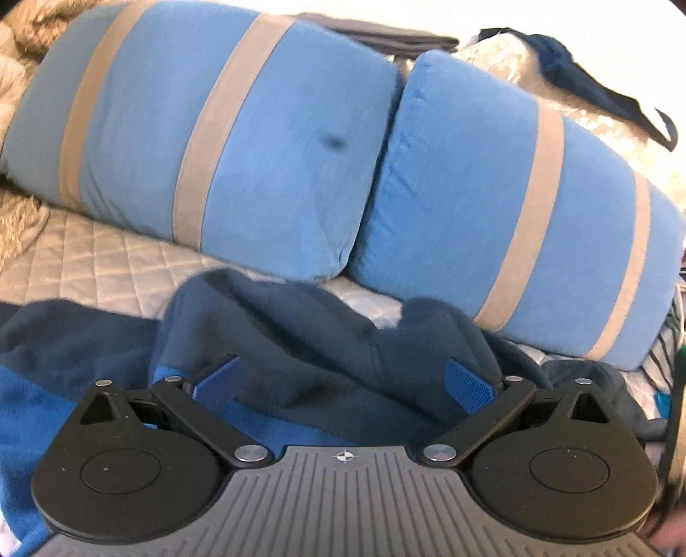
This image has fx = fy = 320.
What's the depth to the quilted bed cover located at (x=99, y=266)? (in cm) -> 28.6 cm
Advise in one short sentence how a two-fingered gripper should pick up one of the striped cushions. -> Pinch a corner or edge of the cushion firmly, since its soft body is too thick to grasp across.
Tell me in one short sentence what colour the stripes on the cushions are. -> The stripes on the cushions are beige.
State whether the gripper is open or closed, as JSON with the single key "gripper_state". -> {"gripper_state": "open"}
